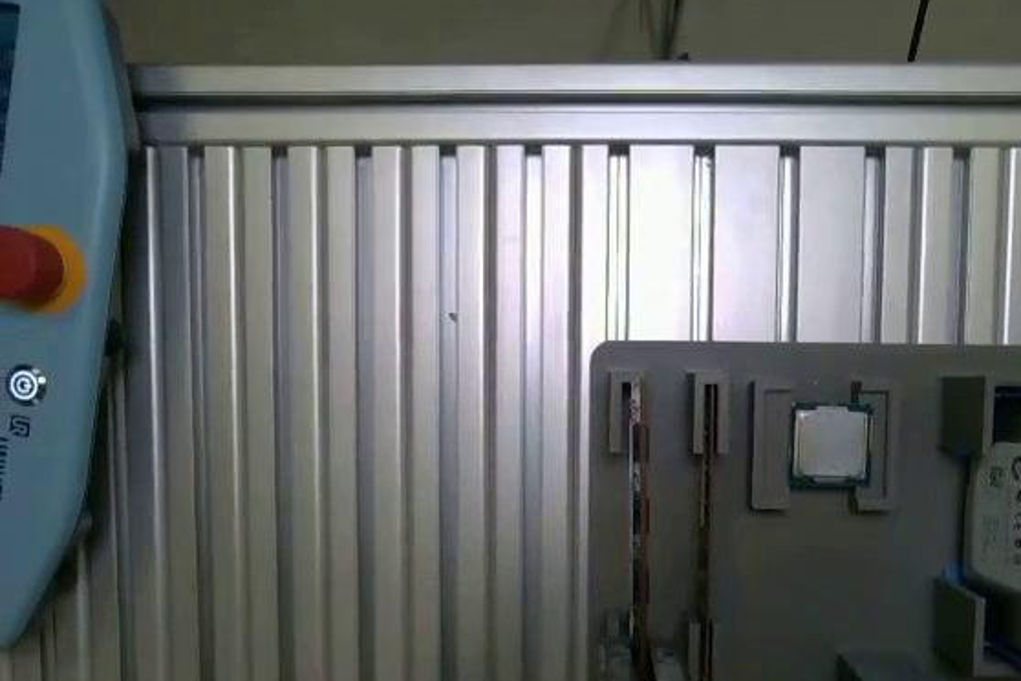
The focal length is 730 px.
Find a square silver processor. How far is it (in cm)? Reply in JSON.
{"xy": [831, 432], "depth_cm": 31.8}
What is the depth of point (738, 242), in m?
0.331
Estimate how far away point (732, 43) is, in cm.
33.8
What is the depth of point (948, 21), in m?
0.331
